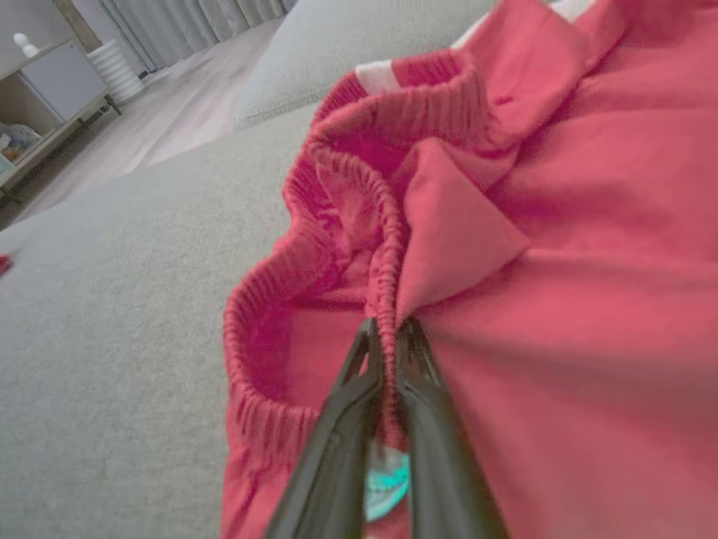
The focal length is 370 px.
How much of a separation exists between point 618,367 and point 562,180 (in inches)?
2.61

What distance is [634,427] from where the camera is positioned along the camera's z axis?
0.074 metres

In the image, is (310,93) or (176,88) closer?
(310,93)

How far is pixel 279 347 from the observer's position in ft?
0.401

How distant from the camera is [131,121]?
94.77 inches

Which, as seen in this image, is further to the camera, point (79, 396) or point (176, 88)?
point (176, 88)

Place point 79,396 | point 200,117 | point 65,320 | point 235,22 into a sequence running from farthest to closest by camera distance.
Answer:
point 235,22, point 200,117, point 65,320, point 79,396

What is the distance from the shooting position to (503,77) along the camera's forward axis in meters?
0.161

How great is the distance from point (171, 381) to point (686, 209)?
0.591 feet

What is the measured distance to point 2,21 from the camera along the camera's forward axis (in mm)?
2355

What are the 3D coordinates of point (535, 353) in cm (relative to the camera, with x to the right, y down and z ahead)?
(4.4, 2.1, 8.8)

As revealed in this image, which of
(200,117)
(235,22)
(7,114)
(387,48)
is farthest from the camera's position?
(235,22)

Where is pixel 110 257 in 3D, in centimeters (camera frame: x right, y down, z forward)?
(-15.2, -0.7, 23.6)

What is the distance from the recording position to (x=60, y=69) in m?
2.283

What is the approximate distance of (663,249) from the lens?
0.313 feet

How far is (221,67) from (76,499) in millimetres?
2900

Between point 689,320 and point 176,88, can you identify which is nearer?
point 689,320

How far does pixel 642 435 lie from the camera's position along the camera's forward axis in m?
0.073

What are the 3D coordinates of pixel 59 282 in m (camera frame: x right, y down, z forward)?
(-0.189, 0.009, 0.242)

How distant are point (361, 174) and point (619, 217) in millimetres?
82

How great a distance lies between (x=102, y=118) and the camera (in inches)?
111.06

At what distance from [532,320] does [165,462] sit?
12.6 centimetres

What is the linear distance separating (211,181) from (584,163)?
0.223m
